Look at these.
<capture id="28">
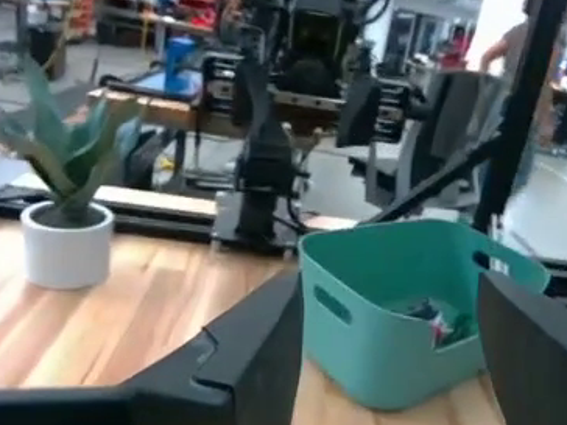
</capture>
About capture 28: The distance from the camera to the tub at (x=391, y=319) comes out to 17.2 inches.
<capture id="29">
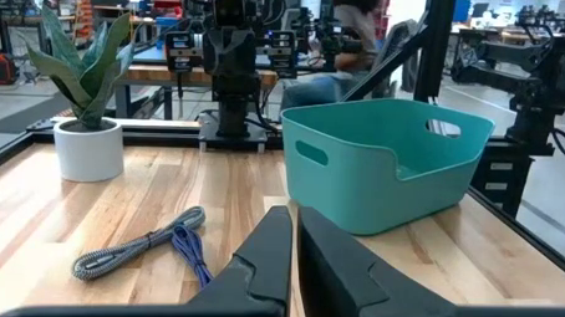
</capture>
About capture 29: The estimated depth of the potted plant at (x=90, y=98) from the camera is 22.3 inches.
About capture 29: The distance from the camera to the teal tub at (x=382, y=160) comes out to 17.4 inches.
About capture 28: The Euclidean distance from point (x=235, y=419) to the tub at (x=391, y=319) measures 15.5 inches.
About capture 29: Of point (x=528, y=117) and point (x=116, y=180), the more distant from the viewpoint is point (x=528, y=117).
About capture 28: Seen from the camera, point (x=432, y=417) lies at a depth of 19.1 inches.
